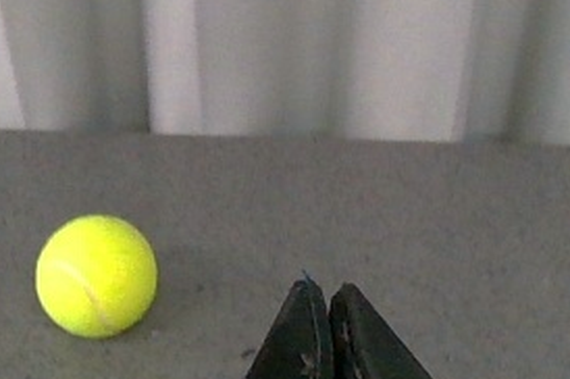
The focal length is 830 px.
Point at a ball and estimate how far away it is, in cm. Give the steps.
Position in the image: (98, 265)
Edge pixels: (96, 215), (96, 338)
Size in pixels = 338 − 215 = 123 px
Actual size ≈ 6.7 cm
Depth = focal length × actual size / size in pixels = 830 × 6.7 / 123 = 45.2 cm
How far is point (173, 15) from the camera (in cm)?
61.0
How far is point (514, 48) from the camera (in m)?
0.66
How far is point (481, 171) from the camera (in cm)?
62.6
